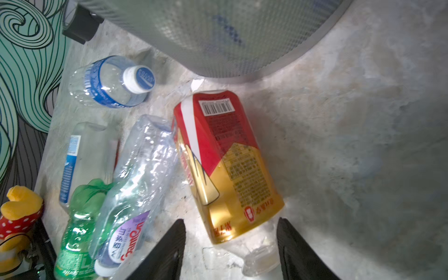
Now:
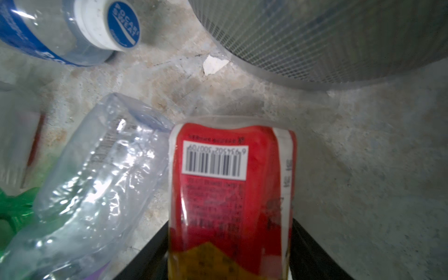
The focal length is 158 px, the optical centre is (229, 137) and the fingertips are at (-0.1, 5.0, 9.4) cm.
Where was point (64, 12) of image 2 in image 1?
[120, 81]
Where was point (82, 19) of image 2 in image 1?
[126, 81]
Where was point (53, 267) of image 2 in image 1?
[124, 206]
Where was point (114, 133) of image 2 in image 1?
[143, 133]
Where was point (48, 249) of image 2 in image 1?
[120, 196]
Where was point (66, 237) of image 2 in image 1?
[127, 188]
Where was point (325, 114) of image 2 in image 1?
[263, 94]
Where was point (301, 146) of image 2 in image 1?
[250, 120]
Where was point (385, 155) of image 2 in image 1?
[307, 110]
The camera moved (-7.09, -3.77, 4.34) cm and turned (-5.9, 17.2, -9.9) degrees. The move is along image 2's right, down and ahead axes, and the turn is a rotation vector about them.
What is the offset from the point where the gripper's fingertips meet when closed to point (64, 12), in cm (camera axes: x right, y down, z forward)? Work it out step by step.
Same point in image 1: (120, 81)
Lens distortion: small, but non-square pixels can throw off triangulation
Depth by eye ≈ 9.5 cm
Right of the camera ≈ -10.0 cm
Down from the camera ≈ -7.1 cm
Offset = (right, down, depth) - fingertips = (-10.0, -7.1, 9.5) - (-0.1, 5.0, 9.4) = (-9.9, -12.1, 0.1) cm
If I closed now, would that point be between the fingertips? no
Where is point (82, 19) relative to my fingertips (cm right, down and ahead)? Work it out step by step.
Same point in image 1: (126, 81)
Lens distortion: small
Corrected for the turn = (126, 81) rotated by (5.9, -17.2, 9.9) degrees = (48, 12)
Shift in x = 48 - 82 = -34 px
Pixels from centre = 48 - 229 = -181 px
Depth = (focal length × move right - pixels from centre × move ahead) / shift = (158 × (-7.09) - (-181) × 4.34) / (-34) = (-1120.22 - (-785.54)) / (-34) = -334.68 / (-34) = 9.8 cm
Right of the camera ≈ -9.2 cm
Down from the camera ≈ -6.9 cm
Offset = (right, down, depth) - fingertips = (-9.2, -6.9, 9.8) - (-0.1, 5.0, 9.4) = (-9.1, -11.9, 0.4) cm
If I closed now, would that point be between the fingertips? no
